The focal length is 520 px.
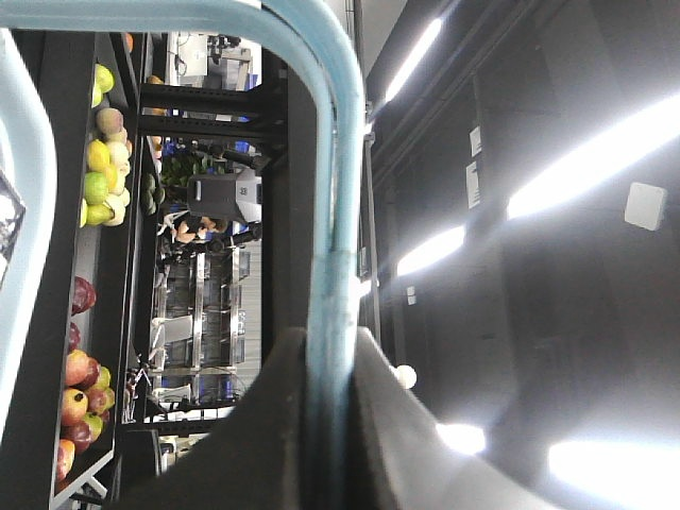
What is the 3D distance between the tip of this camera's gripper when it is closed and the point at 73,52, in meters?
1.252

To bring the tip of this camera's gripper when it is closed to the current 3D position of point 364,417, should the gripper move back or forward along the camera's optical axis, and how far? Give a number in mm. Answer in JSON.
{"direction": "back", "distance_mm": 39}

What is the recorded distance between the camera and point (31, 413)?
93.5cm

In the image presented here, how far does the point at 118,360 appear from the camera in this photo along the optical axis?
5.170ft

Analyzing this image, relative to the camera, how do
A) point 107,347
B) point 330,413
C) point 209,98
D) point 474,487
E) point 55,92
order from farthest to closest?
point 209,98 > point 107,347 > point 55,92 > point 330,413 > point 474,487

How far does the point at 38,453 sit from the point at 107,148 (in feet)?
2.816

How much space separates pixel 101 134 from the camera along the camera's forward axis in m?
1.520

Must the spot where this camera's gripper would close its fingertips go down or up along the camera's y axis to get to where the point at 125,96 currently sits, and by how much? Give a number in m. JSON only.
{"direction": "up", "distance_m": 0.473}

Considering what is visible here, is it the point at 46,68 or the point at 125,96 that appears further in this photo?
the point at 125,96

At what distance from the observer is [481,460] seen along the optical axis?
0.233 feet

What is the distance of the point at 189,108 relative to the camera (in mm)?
1978

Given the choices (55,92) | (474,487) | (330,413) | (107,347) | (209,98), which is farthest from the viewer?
(209,98)

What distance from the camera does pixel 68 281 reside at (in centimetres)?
100.2

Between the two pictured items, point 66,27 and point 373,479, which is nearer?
point 373,479

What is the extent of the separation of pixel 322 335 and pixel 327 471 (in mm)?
25

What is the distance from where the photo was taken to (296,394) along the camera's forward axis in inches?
3.43

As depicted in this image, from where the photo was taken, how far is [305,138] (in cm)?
162.0

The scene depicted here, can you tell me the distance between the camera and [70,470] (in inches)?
45.29

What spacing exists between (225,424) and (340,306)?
1.56 inches

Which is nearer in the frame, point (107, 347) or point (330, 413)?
point (330, 413)

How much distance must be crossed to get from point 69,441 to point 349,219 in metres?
1.204

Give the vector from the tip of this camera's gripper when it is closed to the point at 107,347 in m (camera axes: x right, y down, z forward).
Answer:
(-0.640, 0.309, 1.423)

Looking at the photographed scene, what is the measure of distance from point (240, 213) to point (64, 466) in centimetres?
207.1

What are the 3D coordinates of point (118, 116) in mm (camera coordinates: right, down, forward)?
(-593, -328, 1504)

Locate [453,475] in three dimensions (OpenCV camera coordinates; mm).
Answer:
(16, 31, 66)

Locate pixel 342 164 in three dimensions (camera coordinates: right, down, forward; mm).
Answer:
(3, -15, 117)
